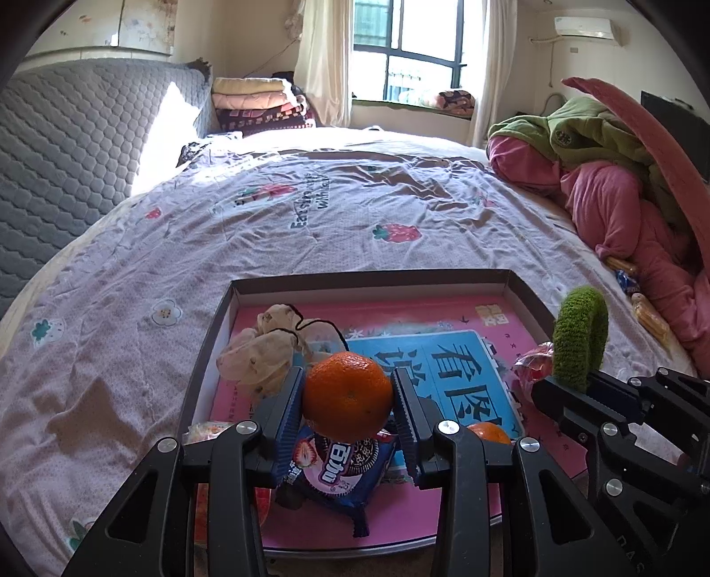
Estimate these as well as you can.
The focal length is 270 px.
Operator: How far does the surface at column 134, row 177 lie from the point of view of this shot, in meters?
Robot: Estimated at 0.627 meters.
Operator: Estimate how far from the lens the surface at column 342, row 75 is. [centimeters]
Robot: 178.5 centimeters from the camera.
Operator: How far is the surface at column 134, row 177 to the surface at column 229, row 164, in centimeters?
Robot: Best guess: 36.4 centimeters.
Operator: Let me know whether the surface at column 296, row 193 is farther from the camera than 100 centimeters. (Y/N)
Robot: N
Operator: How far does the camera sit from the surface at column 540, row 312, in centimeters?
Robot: 22.6 centimeters or so.
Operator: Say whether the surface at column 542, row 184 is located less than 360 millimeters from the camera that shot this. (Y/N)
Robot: N
